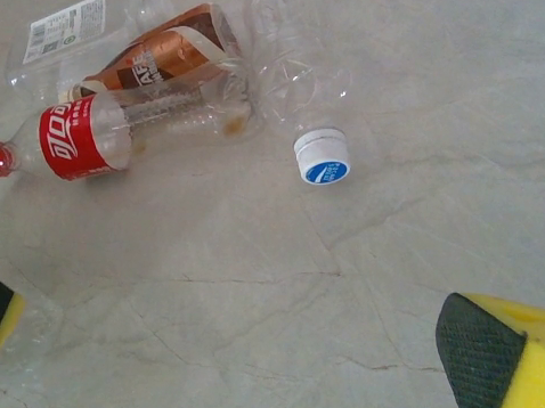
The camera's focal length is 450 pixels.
- How much do the fingers need to go left or right to get in line with the white label near x=79, y=23? Answer in cm. Leave out the unit. Use signs: + is right.
= -12.5
- fingertips to the white label near x=79, y=23, forward component along the tool axis only? Answer in cm. Leave out the unit.
= 36.0
